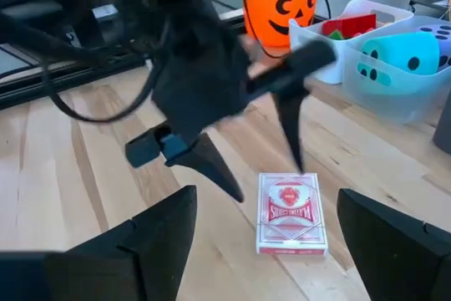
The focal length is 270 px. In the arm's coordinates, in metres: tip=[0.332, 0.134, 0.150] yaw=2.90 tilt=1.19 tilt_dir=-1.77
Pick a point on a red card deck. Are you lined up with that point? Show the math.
Red card deck: pixel (291, 229)
Where the gripper would land, going straight down: below the picture
Gap right in the picture ≈ 0.021 m
Gap up in the picture ≈ 0.076 m
Picture right, in the arm's axes = (cos(yaw), sin(yaw)) = (cos(2.90), sin(2.90)) = (-0.971, 0.239)
Picture up, in the arm's axes = (-sin(yaw), cos(yaw)) = (-0.239, -0.971)
Move = gap right * picture right + gap up * picture up = 0.021 * (-0.971, 0.239) + 0.076 * (-0.239, -0.971) = (-0.039, -0.069) m
Target = tip + move = (0.332, 0.134) + (-0.039, -0.069) = (0.293, 0.065) m
Distance to move = sqrt((-0.039)^2 + (-0.069)^2) = 0.079 m
Lined up (within 0.02 m)? 0.079 >= 0.02, so no
